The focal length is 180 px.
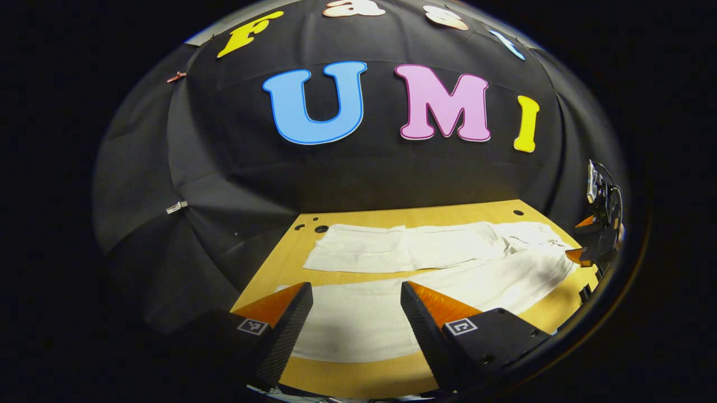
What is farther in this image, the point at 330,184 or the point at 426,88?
the point at 330,184

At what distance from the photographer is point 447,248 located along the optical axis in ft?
1.505

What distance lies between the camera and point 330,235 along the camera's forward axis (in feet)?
2.001

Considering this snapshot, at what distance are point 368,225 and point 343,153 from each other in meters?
0.308

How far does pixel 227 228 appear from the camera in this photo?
0.635 m

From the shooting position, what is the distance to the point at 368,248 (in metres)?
0.524

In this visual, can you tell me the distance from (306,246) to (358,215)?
0.271 meters

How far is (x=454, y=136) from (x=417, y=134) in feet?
0.467

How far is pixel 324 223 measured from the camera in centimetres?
71.2

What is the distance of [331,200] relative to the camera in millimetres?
715

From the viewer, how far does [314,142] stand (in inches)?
21.75

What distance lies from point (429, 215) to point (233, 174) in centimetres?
83.6

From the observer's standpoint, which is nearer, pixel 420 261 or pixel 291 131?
pixel 420 261

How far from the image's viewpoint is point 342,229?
0.641 meters

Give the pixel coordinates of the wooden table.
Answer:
(348, 377)

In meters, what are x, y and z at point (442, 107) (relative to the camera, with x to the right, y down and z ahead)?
(0.279, -0.368, 0.463)

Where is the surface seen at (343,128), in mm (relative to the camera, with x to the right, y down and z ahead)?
(-46, -281, 526)
